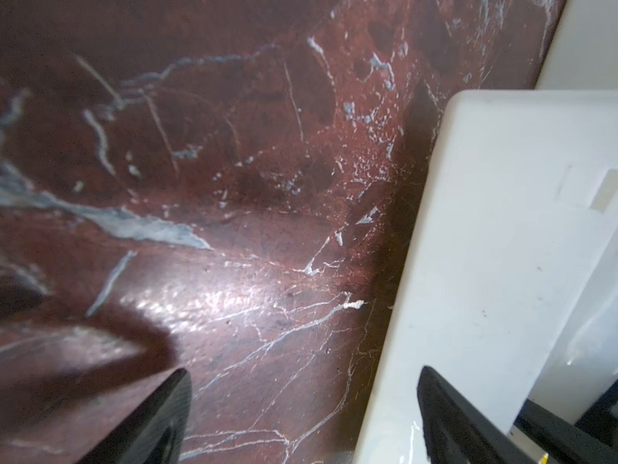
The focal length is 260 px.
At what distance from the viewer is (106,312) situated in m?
0.079

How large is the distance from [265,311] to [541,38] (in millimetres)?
286

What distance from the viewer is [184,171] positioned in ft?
0.260

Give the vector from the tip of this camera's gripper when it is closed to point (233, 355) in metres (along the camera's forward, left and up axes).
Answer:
(0.022, 0.032, -0.002)

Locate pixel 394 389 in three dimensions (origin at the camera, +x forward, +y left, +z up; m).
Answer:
(0.153, -0.050, -0.086)

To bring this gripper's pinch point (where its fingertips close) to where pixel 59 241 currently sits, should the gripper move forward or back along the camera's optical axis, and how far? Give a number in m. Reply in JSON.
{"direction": "back", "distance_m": 0.029}

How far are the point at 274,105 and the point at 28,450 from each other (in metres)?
0.128

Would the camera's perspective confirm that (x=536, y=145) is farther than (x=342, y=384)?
No

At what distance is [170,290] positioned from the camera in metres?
0.089

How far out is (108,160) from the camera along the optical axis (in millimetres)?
67

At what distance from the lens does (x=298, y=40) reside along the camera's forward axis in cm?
8.8

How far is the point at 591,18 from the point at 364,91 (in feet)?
0.748

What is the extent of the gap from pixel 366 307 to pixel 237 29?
0.522 feet

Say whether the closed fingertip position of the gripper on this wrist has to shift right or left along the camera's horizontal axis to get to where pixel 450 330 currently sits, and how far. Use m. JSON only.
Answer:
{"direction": "right", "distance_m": 0.075}

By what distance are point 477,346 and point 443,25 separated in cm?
15.4

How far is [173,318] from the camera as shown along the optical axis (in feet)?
0.306

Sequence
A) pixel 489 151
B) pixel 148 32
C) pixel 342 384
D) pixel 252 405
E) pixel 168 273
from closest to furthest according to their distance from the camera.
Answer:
pixel 148 32, pixel 168 273, pixel 489 151, pixel 252 405, pixel 342 384

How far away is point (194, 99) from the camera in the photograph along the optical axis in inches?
2.93

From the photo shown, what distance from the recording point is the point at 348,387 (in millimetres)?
205

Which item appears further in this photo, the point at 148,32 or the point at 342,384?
the point at 342,384

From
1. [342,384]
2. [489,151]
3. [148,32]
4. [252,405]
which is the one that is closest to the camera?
[148,32]

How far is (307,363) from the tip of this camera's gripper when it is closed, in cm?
6.7

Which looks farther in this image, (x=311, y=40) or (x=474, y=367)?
(x=474, y=367)

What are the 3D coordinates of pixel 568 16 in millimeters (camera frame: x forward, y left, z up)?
(212, -207, 161)

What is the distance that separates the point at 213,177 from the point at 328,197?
5.5cm

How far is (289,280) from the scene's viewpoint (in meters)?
0.124

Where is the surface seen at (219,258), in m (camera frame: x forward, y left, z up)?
(0.097, 0.034, -0.009)
